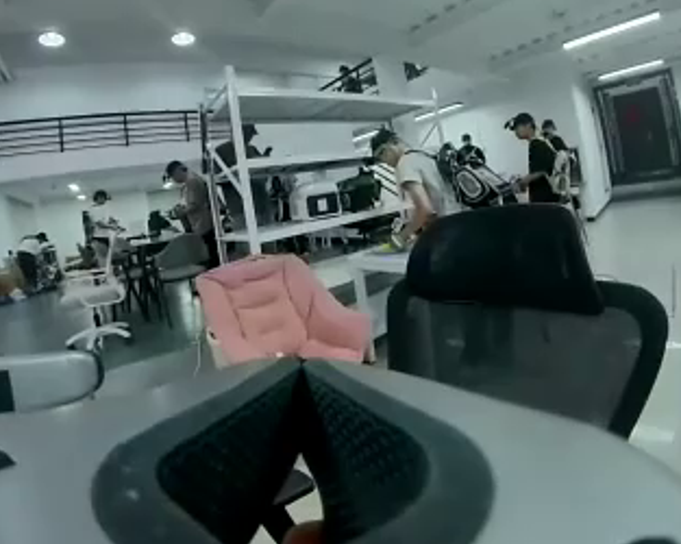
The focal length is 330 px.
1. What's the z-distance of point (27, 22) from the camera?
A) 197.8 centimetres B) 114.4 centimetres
B)
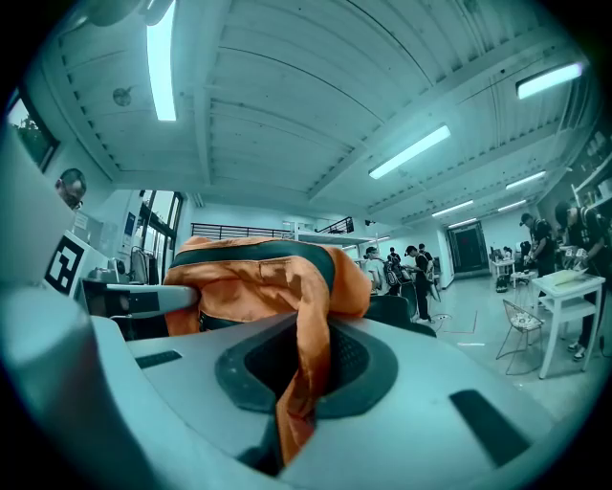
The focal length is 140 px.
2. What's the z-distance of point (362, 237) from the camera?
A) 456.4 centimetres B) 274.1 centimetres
B)
